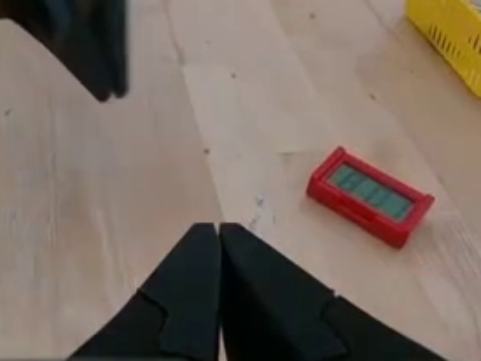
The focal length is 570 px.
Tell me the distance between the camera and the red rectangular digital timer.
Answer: 32.7cm
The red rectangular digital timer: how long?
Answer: 6.1cm
